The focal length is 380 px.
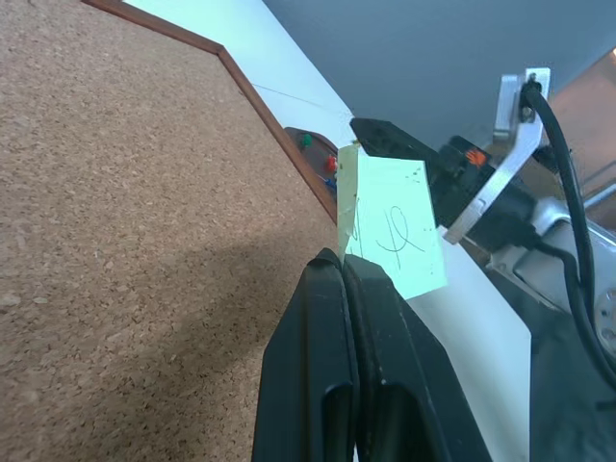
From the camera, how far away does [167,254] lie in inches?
5.83

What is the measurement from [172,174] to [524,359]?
47.5 centimetres

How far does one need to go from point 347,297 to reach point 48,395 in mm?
81

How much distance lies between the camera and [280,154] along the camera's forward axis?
27.7cm

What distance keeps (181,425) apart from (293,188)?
172mm

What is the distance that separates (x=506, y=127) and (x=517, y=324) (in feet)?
1.326

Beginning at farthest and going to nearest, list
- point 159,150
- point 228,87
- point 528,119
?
point 228,87, point 528,119, point 159,150

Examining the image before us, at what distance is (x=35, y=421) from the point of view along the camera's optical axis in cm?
8.9

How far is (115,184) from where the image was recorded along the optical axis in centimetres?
15.1

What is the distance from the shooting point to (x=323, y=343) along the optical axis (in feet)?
0.209

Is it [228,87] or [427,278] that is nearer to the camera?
[427,278]

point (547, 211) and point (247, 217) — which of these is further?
point (547, 211)

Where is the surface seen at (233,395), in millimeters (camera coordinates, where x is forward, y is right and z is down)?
(131, -26, 56)

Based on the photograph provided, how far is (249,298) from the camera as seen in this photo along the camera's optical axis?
0.164 metres

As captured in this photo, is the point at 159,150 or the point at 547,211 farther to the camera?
the point at 547,211

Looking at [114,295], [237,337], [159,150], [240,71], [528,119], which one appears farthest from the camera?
[240,71]

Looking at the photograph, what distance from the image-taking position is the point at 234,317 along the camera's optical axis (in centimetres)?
15.2

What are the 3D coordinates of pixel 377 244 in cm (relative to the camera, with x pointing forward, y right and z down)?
(12.8, 2.3, 0.4)

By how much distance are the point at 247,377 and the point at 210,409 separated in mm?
20

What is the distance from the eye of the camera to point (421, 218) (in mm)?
143

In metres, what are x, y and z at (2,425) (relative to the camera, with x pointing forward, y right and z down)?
(0.085, -0.070, 0.044)

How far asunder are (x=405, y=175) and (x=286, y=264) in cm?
8.1

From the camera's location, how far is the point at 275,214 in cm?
22.2
